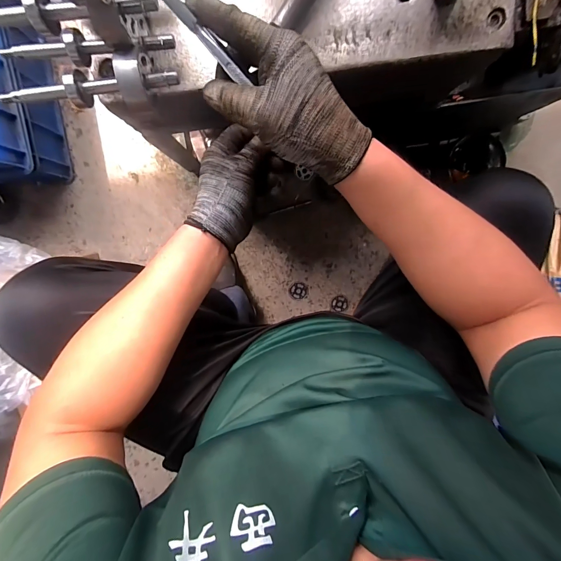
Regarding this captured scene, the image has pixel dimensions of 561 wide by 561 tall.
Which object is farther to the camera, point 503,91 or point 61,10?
point 503,91

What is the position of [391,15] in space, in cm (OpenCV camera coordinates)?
(11.9, -28.5, 34.0)

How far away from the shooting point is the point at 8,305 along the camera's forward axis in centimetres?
34.1

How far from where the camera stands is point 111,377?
30.5 centimetres

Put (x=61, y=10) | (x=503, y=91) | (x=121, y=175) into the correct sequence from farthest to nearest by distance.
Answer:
(x=121, y=175), (x=503, y=91), (x=61, y=10)

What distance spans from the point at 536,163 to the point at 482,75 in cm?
58.0

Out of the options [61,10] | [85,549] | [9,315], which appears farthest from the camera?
[9,315]

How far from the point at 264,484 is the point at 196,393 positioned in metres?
0.218

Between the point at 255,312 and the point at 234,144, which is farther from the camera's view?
the point at 255,312

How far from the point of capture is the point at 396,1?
0.338 metres

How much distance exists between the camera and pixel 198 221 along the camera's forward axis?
337 millimetres

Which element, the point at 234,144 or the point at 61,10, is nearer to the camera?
the point at 61,10

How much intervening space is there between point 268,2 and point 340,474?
18.42 inches

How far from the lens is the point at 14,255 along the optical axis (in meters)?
0.645

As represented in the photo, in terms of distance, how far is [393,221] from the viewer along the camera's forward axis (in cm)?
29.4

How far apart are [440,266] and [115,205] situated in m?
0.753

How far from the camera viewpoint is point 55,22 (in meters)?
0.261

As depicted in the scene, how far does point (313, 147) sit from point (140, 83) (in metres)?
0.160

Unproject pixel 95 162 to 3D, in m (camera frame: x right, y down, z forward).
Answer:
(-0.443, -0.283, 0.757)

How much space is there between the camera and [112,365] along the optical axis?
12.03 inches

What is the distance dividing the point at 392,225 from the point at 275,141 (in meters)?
0.133

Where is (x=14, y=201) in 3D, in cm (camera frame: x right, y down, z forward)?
(-62.6, -18.6, 74.7)

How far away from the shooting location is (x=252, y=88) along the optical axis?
0.246 metres
